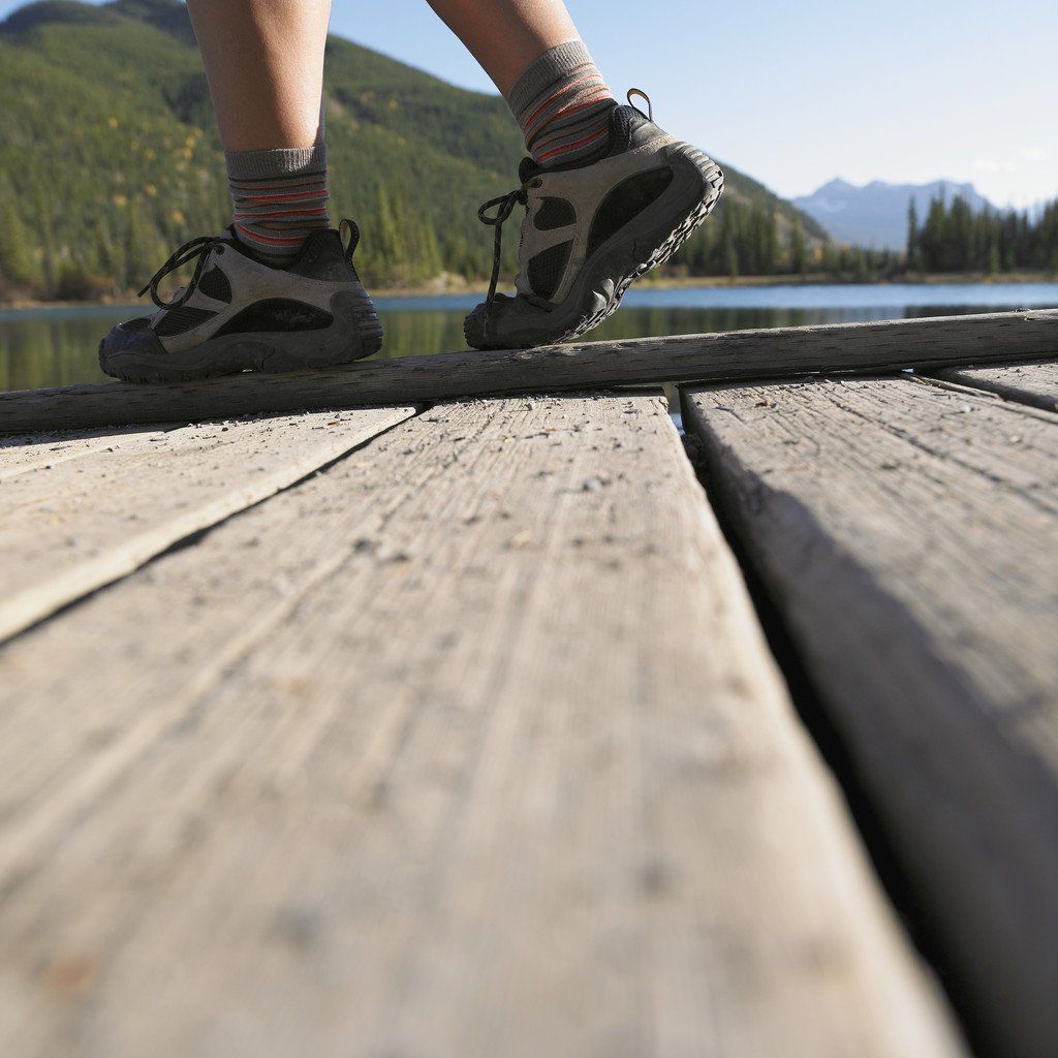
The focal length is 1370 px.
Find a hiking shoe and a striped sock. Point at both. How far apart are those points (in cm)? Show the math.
Hiking shoe: pixel (250, 313), depth ≈ 133.1 cm
Striped sock: pixel (563, 106), depth ≈ 128.8 cm
Difference across the image ≈ 35.7 cm
Depth difference = 133.1 - 128.8 = 4.3 cm
Straight-line distance = sqrt(difference across the image^2 + depth difference^2) = sqrt(35.7^2 + 4.3^2) = 36.0 cm
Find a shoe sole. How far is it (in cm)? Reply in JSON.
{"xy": [256, 349], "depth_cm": 132.3}
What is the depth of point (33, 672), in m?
0.69
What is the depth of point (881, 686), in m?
0.66
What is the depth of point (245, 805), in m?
0.63
